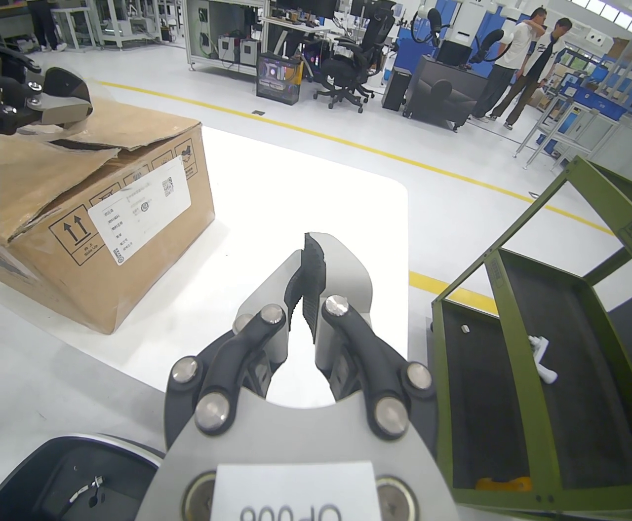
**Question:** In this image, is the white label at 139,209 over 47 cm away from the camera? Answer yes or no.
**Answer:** no

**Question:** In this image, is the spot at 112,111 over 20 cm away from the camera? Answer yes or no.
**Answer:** yes

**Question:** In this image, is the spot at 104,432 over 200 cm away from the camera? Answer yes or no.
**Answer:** no

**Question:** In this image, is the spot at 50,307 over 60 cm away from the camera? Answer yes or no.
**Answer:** no

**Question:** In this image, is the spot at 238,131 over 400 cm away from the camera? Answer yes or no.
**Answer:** no

